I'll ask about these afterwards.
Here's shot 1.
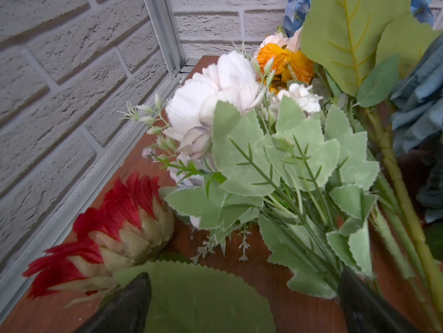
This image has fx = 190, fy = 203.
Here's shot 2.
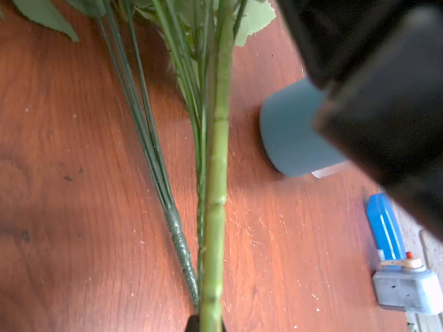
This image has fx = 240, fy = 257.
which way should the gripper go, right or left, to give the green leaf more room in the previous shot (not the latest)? left
